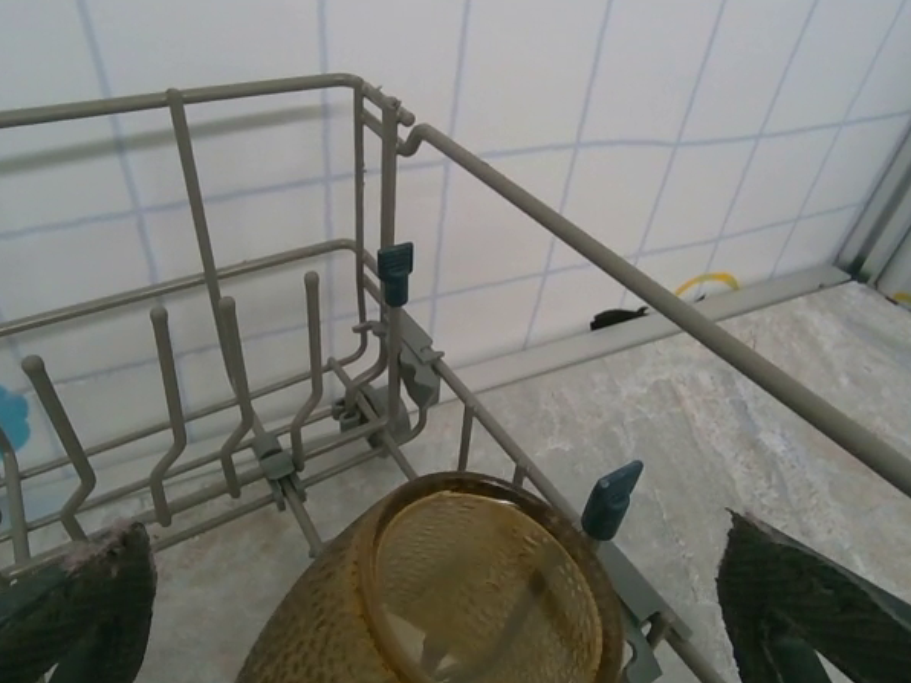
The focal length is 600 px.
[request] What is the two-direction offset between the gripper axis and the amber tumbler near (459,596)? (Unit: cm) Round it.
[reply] Right 0 centimetres, down 1 centimetre.
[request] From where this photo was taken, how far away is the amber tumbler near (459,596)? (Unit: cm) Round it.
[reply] Approx. 10 centimetres.
